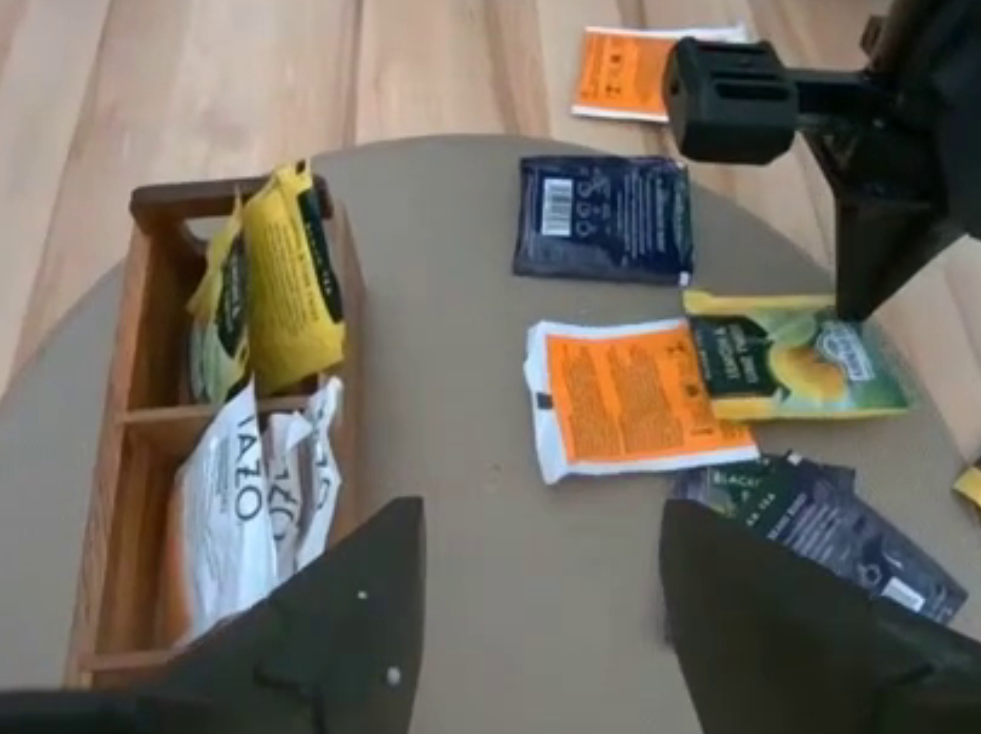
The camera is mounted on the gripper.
the matching yellow packets at [279, 272] offset above or below gripper aim (wrist camera) - 0.3 cm up
end effector approach distance the orange-and-white packet at [611, 393] - 18.7 cm
fingertip distance (the wooden tray at [146, 420]) - 18.4 cm
the matching yellow packets at [279, 272] left-right offset from the fingertips - 7.7 cm to the left
TCP approach offset of the matching yellow packets at [279, 272] - 16.3 cm
left/right shift for the orange-and-white packet at [611, 393] - 4.1 cm to the right
